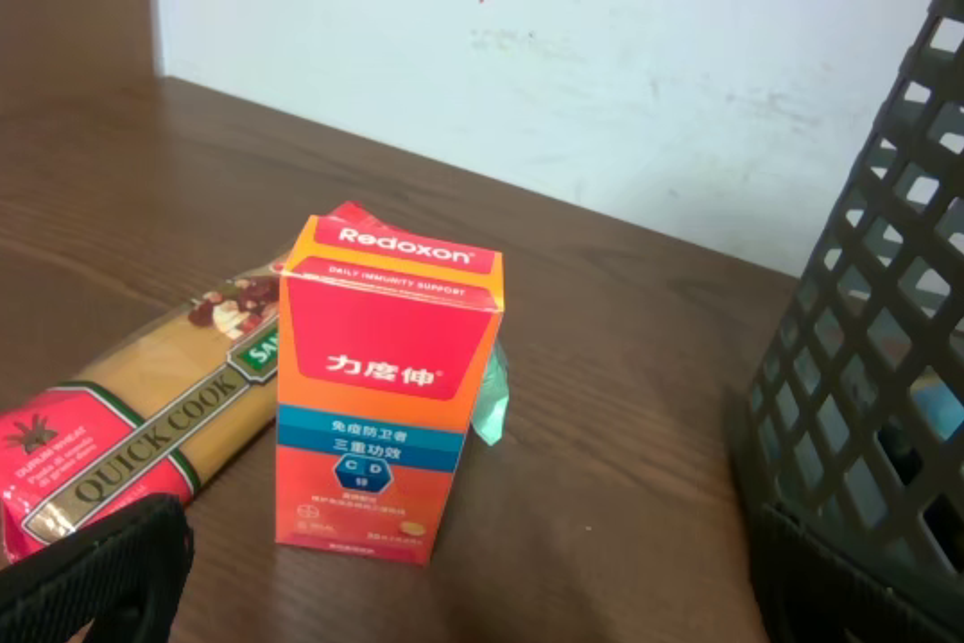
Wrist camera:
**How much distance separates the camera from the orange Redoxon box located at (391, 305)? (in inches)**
7.0 in

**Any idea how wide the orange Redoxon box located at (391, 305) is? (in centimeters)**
6.7 cm

